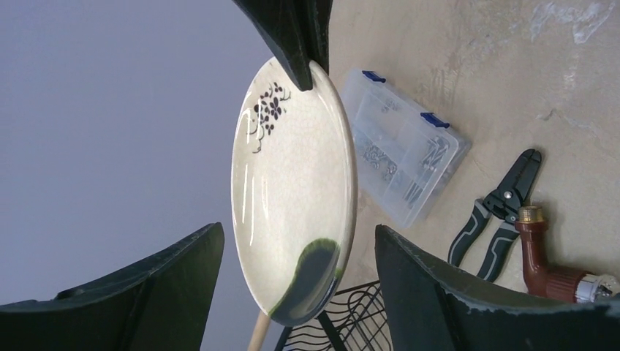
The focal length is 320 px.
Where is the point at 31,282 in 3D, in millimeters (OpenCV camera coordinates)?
(-470, 176, 520)

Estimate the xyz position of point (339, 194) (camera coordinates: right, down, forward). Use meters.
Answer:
(0.012, 0.008, 0.148)

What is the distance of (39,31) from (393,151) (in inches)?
20.26

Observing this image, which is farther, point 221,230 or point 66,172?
point 66,172

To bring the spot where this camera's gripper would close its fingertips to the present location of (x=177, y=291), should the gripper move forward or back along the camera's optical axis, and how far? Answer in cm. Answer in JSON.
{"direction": "back", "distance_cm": 5.3}

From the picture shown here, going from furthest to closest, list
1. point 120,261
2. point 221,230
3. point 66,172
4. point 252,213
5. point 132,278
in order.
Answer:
point 120,261 > point 66,172 > point 252,213 > point 221,230 > point 132,278

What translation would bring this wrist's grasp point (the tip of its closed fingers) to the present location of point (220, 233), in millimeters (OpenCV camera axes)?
(-34, 1, -9)

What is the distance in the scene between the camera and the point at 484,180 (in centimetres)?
34.5

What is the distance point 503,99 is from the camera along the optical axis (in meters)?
0.319

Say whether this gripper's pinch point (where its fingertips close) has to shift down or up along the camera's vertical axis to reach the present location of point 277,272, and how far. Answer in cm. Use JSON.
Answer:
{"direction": "down", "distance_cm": 3.6}

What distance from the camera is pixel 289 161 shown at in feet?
0.651

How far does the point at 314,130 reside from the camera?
17.2 cm

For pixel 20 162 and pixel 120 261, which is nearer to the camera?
pixel 20 162

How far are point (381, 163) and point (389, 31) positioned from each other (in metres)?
0.184

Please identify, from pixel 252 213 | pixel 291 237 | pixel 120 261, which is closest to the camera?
pixel 291 237

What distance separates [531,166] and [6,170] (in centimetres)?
68.1

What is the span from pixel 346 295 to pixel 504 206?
0.360m

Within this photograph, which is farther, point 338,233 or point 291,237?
point 291,237

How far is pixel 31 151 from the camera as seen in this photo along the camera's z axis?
46.7 cm

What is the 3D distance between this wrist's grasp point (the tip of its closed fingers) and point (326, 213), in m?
0.020

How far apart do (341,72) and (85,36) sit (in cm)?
39.1

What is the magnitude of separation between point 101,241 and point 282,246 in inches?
19.90

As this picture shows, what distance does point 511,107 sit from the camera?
31.3 cm

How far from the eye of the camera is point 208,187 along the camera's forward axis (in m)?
0.623

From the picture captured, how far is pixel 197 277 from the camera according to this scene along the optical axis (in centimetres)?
11.1

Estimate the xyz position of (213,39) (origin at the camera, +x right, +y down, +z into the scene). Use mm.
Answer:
(-174, -237, 544)

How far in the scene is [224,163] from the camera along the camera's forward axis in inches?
24.54
